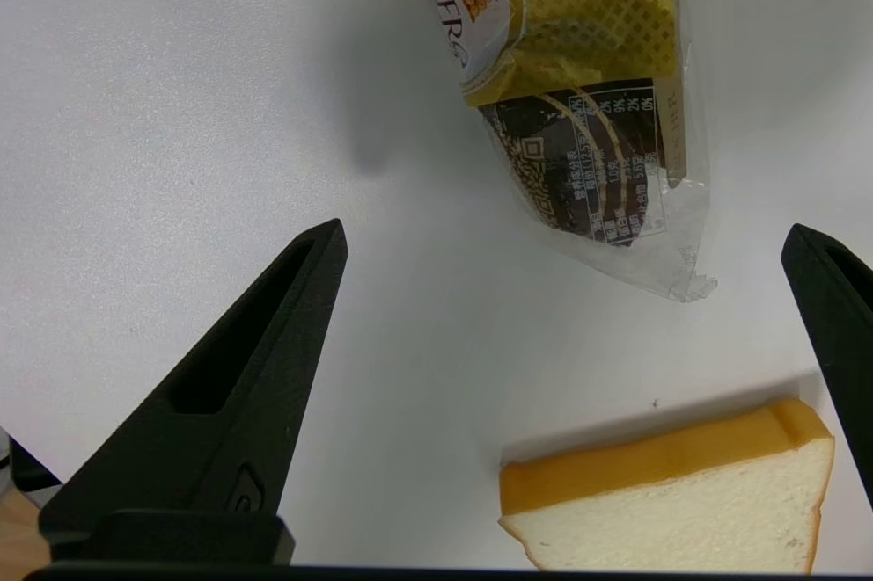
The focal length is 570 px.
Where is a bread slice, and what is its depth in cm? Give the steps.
Pixel: (690, 500)
Opposite edges: (501, 486), (826, 486)
Size in pixels = 826 - 501 = 325 px
Actual size: about 11.2 cm
Depth = focal length * actual size / size in pixels = 570 * 11.2 / 325 = 19.6 cm
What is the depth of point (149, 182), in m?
0.137
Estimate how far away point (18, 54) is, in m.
0.120
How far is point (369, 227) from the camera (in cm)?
14.9
